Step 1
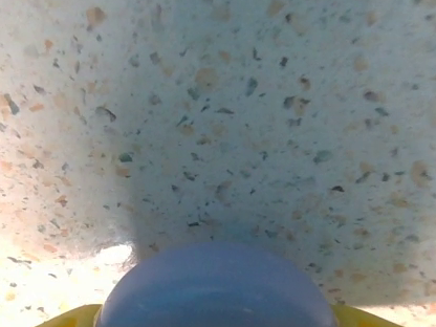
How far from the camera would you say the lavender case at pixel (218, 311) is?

7.0 cm.

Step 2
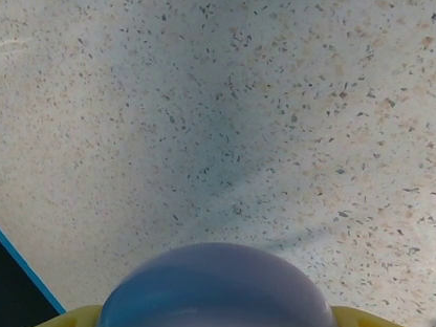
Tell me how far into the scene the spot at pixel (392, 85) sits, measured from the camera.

17.3 cm.

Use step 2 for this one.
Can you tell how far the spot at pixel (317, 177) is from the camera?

21.7 cm.

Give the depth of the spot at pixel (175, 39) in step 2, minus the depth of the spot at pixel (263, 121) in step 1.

14.5 cm.

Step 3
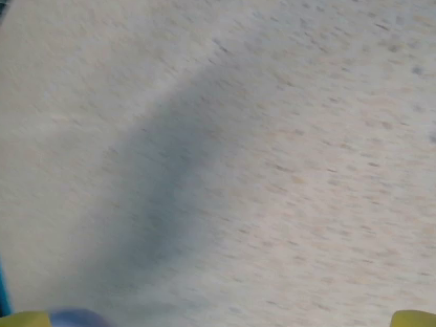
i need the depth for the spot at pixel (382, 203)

23.2 cm.

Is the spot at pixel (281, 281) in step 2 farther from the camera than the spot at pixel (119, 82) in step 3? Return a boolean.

False

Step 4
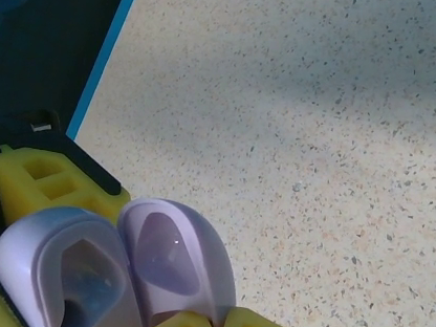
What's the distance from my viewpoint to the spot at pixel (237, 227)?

34.4 cm.

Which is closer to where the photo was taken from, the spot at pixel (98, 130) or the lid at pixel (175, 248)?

The lid at pixel (175, 248).

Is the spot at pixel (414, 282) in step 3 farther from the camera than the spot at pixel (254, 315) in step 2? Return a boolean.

True

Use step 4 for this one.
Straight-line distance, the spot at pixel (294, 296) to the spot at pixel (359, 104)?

14.4 cm.

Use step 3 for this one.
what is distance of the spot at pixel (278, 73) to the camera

27.2 cm.

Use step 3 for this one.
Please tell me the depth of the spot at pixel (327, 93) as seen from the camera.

24.9 cm.

